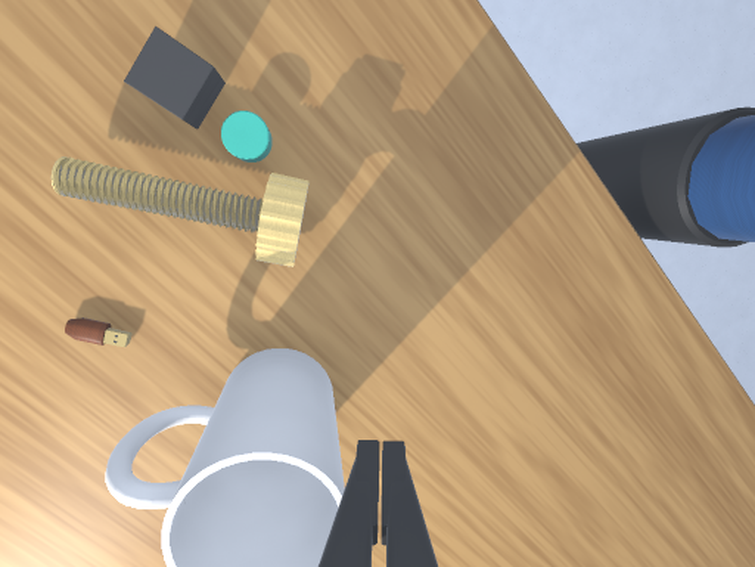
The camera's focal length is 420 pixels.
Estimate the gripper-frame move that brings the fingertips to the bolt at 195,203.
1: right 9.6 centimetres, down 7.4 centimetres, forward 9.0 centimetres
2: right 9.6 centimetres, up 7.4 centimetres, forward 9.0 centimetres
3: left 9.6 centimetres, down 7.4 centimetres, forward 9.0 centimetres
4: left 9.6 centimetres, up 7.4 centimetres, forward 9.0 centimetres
4
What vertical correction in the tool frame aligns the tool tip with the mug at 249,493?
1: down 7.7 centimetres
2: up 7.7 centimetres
1
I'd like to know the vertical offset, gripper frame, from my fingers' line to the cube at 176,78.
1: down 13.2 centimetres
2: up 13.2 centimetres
2
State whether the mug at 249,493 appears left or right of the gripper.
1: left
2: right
1
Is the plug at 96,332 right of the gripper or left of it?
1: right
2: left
2
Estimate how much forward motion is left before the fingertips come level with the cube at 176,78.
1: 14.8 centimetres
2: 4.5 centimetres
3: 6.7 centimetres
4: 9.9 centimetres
4
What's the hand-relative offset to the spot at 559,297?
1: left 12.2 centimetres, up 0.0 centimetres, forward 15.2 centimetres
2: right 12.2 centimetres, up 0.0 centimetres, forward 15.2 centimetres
2
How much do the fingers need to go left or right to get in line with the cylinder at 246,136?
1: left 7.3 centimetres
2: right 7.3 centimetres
1
